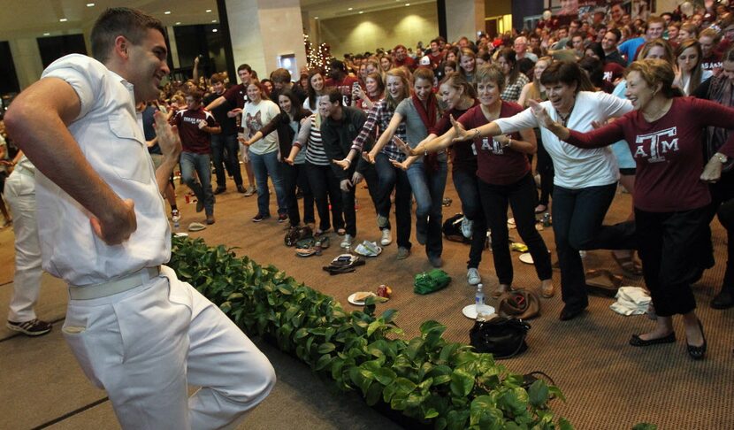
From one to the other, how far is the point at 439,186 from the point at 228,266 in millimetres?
1942

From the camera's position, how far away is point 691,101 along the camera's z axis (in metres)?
2.96

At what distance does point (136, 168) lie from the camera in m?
1.73

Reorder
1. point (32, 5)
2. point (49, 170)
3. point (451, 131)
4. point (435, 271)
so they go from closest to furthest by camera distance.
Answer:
1. point (49, 170)
2. point (451, 131)
3. point (435, 271)
4. point (32, 5)

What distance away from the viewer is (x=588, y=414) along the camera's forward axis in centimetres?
281

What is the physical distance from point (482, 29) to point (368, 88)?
1327cm

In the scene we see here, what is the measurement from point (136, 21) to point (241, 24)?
478 inches

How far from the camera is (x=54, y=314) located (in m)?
5.04

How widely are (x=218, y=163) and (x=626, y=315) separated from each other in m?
7.05

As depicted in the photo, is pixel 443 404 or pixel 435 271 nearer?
pixel 443 404

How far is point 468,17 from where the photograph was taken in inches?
683

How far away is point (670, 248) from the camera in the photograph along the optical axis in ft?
10.0

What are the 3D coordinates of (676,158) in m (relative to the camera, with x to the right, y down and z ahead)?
(1.68, -0.31, 2.99)

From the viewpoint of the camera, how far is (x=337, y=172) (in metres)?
5.72

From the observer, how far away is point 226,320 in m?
2.12

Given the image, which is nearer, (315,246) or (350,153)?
(350,153)

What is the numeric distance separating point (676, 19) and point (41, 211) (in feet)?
38.6

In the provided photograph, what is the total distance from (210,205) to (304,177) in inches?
75.6

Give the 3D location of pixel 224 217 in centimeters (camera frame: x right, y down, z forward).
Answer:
(-206, 3, 793)

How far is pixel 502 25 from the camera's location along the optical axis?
88.9 feet

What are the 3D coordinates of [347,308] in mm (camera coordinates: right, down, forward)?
(-165, 774, 4555)

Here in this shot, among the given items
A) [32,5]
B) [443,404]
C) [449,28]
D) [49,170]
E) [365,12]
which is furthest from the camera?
[365,12]

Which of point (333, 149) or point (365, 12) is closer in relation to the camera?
point (333, 149)
